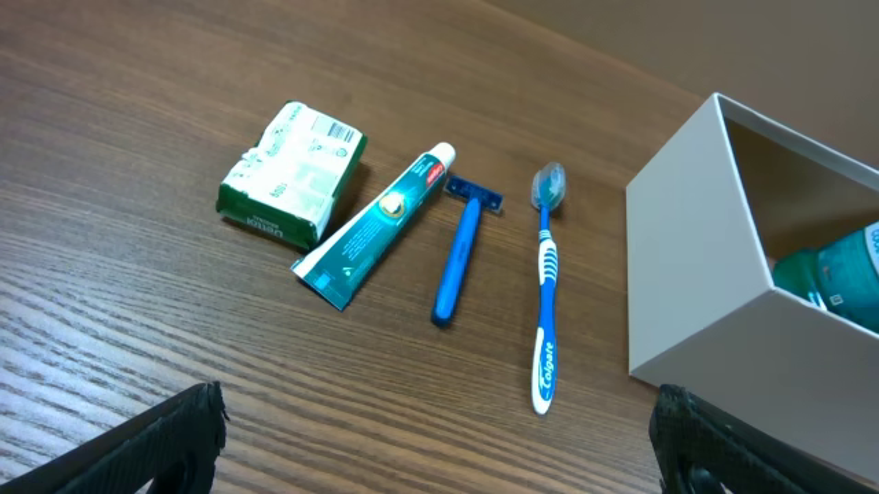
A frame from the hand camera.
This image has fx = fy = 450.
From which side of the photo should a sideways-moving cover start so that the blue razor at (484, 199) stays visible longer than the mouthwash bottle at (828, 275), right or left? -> right
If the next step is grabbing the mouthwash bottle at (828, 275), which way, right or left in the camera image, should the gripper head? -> right
